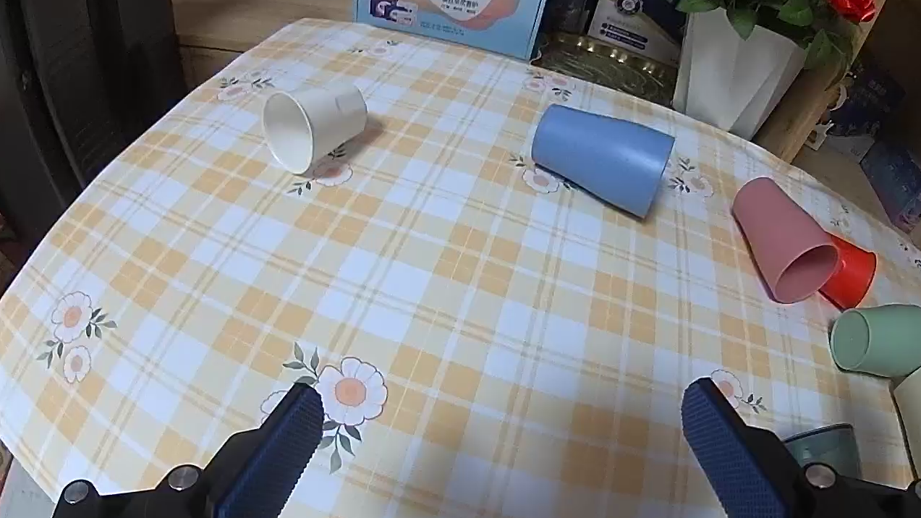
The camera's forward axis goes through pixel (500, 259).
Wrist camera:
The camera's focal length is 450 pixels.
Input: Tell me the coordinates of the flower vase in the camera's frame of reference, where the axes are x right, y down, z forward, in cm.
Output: (27.8, -20.8, 44.8)
